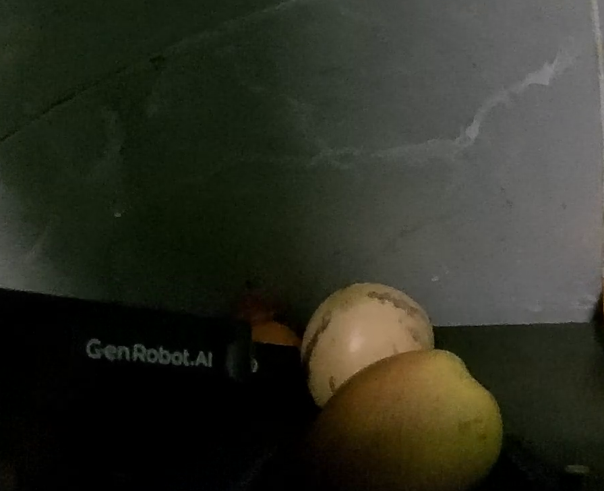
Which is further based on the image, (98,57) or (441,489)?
(98,57)

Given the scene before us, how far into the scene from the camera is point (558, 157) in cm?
14.7

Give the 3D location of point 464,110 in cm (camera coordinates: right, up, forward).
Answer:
(5.0, 4.4, 15.2)

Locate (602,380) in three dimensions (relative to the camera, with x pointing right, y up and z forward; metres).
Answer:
(0.107, -0.045, 0.151)

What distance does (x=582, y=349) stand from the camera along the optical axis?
0.166 m

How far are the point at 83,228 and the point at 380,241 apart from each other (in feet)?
0.515

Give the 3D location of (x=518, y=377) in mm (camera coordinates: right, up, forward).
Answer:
(80, -47, 169)

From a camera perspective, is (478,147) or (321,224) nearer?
(478,147)

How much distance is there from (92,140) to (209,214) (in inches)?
2.58

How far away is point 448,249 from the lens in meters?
0.185

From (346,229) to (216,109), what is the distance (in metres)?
0.068

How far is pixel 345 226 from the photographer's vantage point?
19.5cm

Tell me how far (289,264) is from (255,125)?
6.4 centimetres

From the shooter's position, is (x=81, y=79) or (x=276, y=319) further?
(x=276, y=319)

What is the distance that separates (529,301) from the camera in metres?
0.183

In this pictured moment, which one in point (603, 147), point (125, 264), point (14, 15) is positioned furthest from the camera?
point (125, 264)

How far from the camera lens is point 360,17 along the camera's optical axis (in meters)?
0.145

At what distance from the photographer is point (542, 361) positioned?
17.0cm

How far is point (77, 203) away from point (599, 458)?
0.253m

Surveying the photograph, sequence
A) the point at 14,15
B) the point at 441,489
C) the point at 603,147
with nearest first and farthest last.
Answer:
the point at 441,489, the point at 603,147, the point at 14,15

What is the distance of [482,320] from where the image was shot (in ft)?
0.639

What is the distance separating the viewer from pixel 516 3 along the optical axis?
0.411 feet

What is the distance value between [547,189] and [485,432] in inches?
3.58
